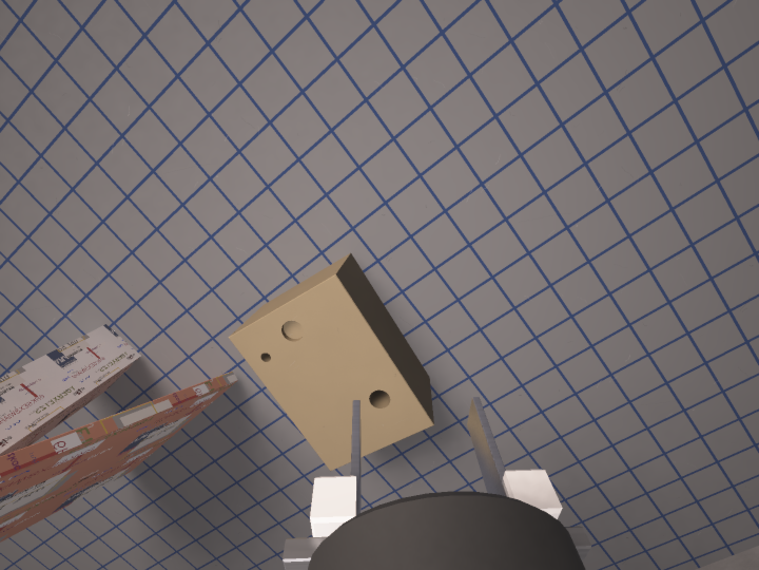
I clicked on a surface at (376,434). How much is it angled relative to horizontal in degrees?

0

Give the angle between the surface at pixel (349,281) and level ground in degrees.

90

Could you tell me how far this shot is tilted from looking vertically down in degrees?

18

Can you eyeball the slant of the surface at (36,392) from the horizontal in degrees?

90

